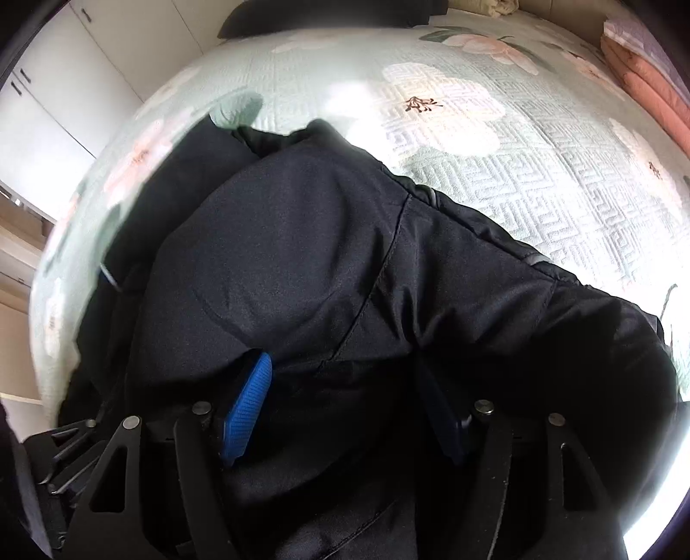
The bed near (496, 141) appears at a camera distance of 22.1 centimetres.
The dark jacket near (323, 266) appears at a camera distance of 13.0 centimetres.
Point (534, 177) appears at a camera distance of 20.0 centimetres.
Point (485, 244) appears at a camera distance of 13.6 centimetres.
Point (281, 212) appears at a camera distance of 13.2 centimetres.
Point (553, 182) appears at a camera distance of 19.5 centimetres.
